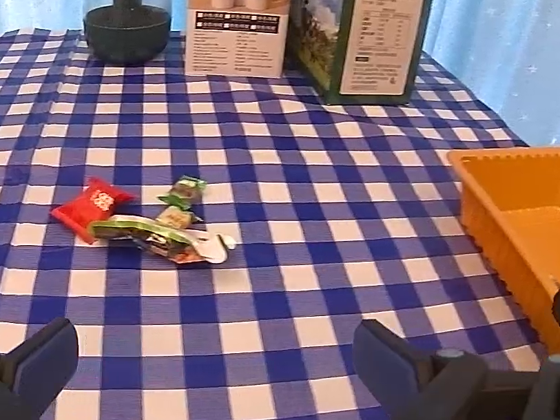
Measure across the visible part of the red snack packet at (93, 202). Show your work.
Physical span ~ 5.3 cm
Edges: (70, 228), (111, 184)
Apparent span = sqrt((111 - 70)**2 + (228 - 184)**2) = 60 px
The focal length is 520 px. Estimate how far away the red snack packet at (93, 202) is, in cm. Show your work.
Depth = focal length * physical span / apparent span = 520 * 5.3 / 60 = 45.9 cm
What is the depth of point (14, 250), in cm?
40.8
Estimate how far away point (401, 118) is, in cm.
62.7
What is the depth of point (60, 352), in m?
0.118
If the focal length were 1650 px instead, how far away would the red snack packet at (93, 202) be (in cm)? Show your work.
Depth = focal length * physical span / apparent span = 1650 * 5.3 / 60 = 145.8 cm
